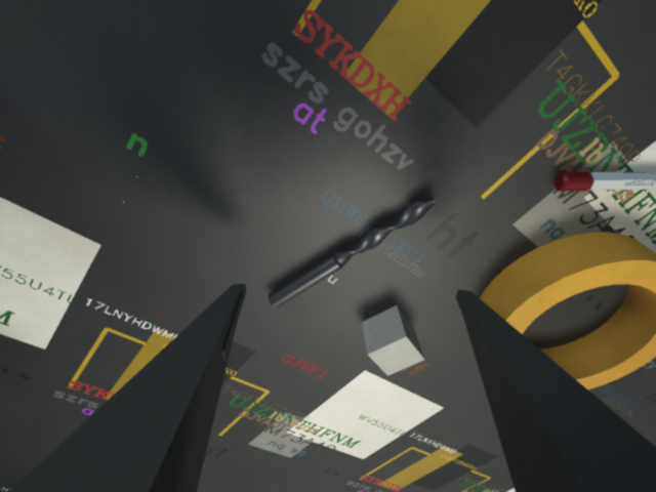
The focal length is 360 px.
Measured from the camera, the farther of pixel (351,443) and the cube at pixel (392,340) is pixel (351,443).
The nearer to the camera, of pixel (466,67) and pixel (588,169), is pixel (466,67).
From where the picture was taken, pixel (173,8) is about 12.0 centimetres away.
Given pixel (488,239) and pixel (298,57), the farther one from the lens is pixel (488,239).
The distance from the camera to pixel (309,157) comes out to 15.2 centimetres.
